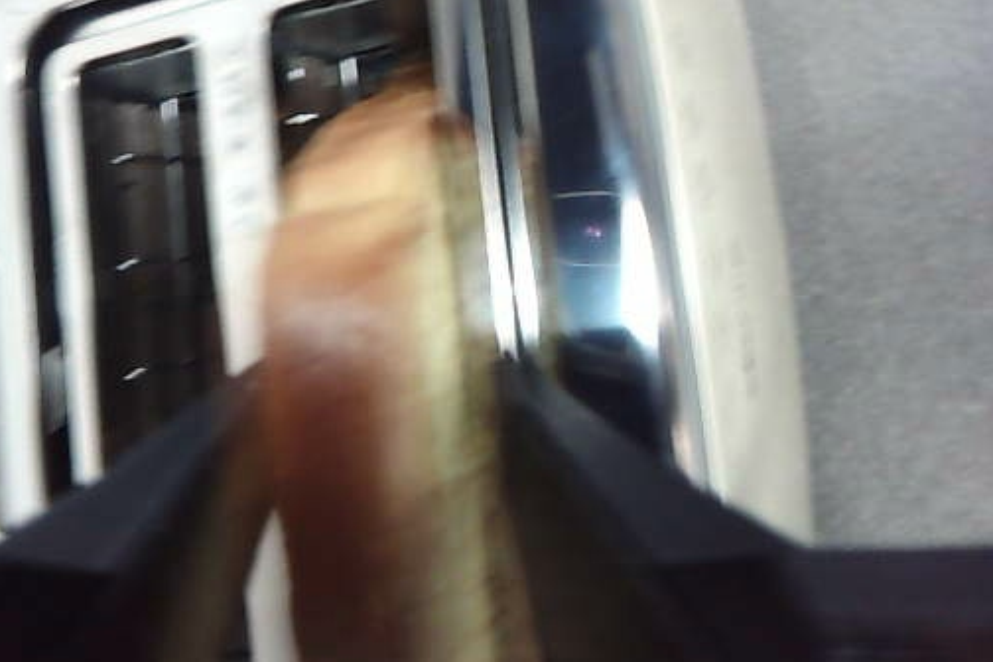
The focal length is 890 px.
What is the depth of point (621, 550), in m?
0.081
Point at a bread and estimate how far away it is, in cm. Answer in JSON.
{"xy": [379, 398], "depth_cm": 11.6}
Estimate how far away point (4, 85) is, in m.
0.210
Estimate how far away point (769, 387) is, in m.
0.213
